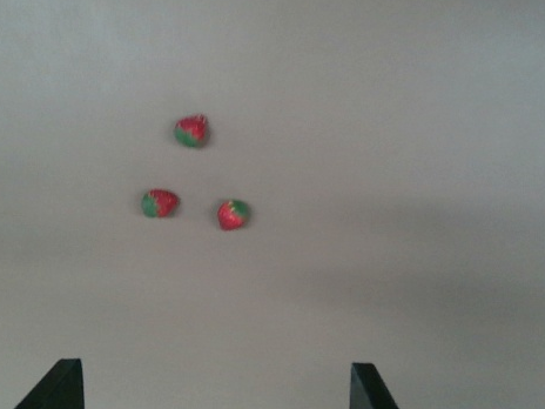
From where this photo was taken, how far away is pixel (48, 229)? (Unit: cm) Number only. Answer: 51.2
Pixel (435, 330) is it farther from camera than pixel (284, 12)? Answer: yes
What distance separates pixel (267, 78) from the camera? (Unit: cm) Number only. Answer: 47.5
Does the gap between the lens and pixel (192, 55) exceed 60 cm? Answer: no
i need the depth for pixel (108, 132)
(Unit: cm) Number only. Answer: 48.8
Given 90 cm, is pixel (82, 171) nearer the camera than that? Answer: yes
I'd like to know the distance between pixel (284, 12) and pixel (435, 330). (Unit: cm) Number only. Answer: 39.3
